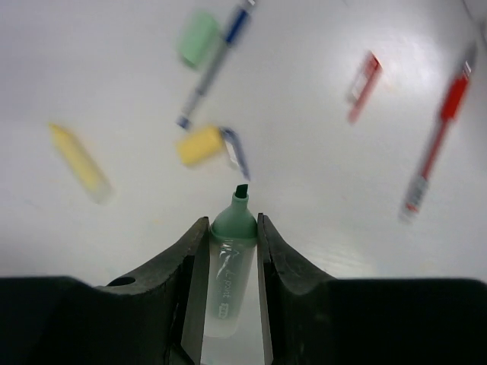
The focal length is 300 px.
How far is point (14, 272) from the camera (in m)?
0.376
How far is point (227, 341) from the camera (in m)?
0.301
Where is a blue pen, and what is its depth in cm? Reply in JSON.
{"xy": [240, 19], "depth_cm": 25.1}
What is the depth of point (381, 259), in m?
0.248
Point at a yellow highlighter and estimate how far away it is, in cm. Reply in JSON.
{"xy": [84, 166], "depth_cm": 31.2}
